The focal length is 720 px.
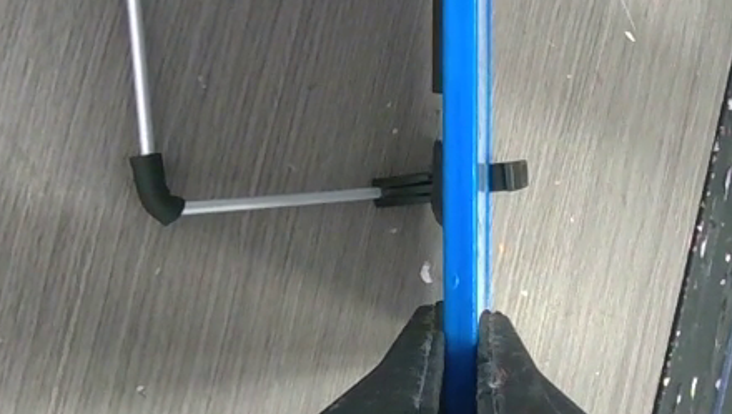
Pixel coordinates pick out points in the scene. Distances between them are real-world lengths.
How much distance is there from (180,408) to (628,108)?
0.922ft

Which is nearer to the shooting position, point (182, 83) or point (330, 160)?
point (182, 83)

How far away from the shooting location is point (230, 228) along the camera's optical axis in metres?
0.293

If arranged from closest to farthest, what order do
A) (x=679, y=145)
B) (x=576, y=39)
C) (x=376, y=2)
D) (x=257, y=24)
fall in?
1. (x=257, y=24)
2. (x=376, y=2)
3. (x=576, y=39)
4. (x=679, y=145)

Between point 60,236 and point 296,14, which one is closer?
point 60,236

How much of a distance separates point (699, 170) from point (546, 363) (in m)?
0.166

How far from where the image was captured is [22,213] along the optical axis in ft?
0.852

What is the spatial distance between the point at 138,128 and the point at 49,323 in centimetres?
7.5

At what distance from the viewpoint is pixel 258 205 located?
298 mm

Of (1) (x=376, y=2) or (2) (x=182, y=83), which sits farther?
(1) (x=376, y=2)

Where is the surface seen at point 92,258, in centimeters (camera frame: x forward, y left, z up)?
(27.0, 9.6, -1.9)

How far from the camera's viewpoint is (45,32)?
0.260m

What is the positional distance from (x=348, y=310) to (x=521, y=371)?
22.0cm

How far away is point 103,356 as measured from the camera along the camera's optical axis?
0.273 m

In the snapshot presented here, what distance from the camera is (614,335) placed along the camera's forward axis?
40.3 centimetres

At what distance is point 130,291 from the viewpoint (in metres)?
0.277

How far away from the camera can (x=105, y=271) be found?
27.2 cm

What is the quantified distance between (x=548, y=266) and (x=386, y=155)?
0.115 meters

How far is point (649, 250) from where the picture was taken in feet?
1.359

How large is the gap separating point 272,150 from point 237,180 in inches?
0.74

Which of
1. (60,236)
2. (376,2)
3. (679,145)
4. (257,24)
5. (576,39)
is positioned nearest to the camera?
(60,236)

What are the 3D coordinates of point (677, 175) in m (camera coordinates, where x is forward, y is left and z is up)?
(0.423, -0.193, 0.020)

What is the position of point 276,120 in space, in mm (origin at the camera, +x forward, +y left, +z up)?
(300, 34, 35)
